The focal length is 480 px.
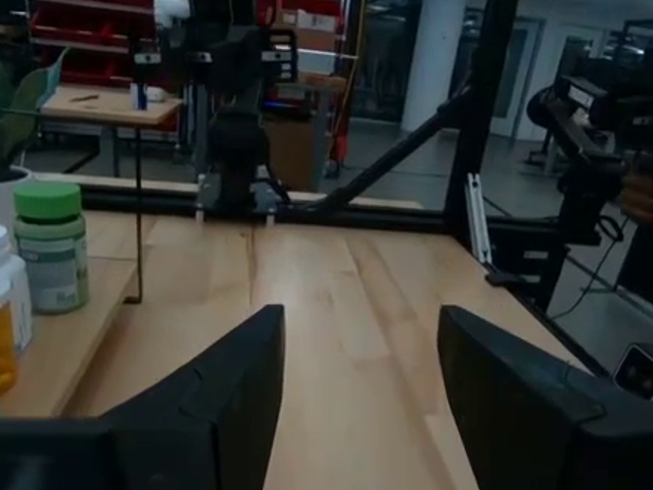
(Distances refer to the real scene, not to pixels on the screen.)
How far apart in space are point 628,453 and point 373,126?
5306mm

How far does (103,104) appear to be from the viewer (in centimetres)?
214.1

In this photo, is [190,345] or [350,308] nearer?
[190,345]

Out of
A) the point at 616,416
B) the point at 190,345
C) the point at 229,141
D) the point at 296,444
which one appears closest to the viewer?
the point at 616,416

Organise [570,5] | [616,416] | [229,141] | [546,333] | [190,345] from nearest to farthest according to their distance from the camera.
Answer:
[616,416] < [190,345] < [546,333] < [229,141] < [570,5]

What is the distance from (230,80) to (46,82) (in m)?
0.24

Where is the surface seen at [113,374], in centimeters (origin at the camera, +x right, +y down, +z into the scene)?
(-17.1, 10.4, 38.4)

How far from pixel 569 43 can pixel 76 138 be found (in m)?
4.27

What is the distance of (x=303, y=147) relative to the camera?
2.78 meters

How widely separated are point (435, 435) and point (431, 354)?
117 mm

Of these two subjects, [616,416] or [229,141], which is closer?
[616,416]

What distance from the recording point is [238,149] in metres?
0.70

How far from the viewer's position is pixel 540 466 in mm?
68

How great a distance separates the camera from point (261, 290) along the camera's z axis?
0.56 meters

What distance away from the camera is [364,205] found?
0.85 m

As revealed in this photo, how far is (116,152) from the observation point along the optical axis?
2.85 m

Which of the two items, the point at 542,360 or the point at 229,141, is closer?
the point at 542,360

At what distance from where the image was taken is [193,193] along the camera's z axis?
79.4cm

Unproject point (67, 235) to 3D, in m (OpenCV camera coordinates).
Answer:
(-0.195, -0.007, 0.361)

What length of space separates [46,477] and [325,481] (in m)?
0.31

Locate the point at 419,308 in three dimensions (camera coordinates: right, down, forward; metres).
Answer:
(0.109, 0.074, 0.566)

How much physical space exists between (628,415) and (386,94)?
5.26 meters

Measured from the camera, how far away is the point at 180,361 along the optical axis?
412 mm
